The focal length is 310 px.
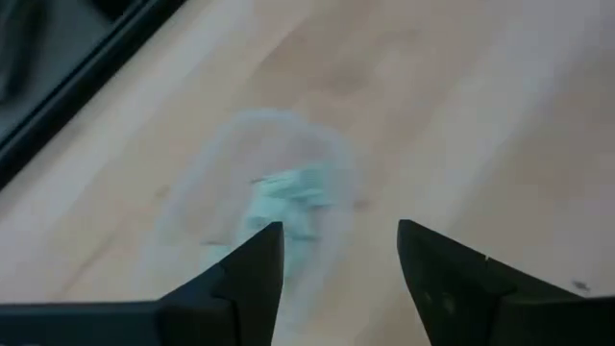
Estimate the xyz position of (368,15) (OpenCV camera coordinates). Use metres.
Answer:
(0.047, -0.129, 0.248)

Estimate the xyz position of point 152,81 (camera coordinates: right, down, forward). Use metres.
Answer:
(-0.137, -0.082, 0.268)

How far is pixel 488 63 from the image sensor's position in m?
0.219

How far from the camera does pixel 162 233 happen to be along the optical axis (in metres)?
0.226

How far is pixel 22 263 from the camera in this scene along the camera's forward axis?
240 mm

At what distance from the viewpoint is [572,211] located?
0.183 meters

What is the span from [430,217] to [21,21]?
0.411 meters

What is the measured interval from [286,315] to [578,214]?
0.609ft

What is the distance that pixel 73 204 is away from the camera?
0.811 ft

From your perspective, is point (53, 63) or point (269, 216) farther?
point (53, 63)

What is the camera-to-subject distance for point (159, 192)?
0.236 m

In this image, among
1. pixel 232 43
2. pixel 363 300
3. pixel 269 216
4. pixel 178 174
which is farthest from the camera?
pixel 232 43

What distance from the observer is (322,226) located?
207 mm

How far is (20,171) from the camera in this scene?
0.267 meters

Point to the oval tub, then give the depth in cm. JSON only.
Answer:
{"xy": [259, 207], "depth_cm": 21.5}

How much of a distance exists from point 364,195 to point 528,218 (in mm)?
99

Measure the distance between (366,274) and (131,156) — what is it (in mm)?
204

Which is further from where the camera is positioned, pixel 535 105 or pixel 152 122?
pixel 152 122
